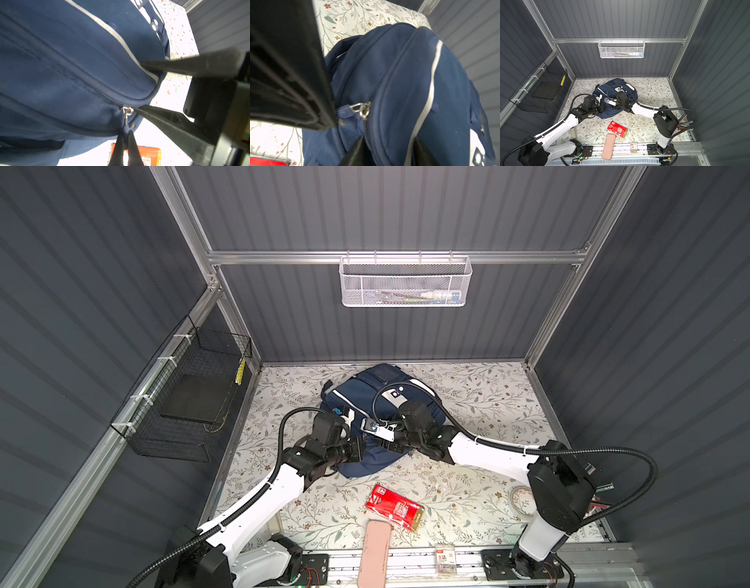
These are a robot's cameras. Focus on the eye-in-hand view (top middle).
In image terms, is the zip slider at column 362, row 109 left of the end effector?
Yep
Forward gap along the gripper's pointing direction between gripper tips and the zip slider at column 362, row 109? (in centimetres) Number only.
0.6
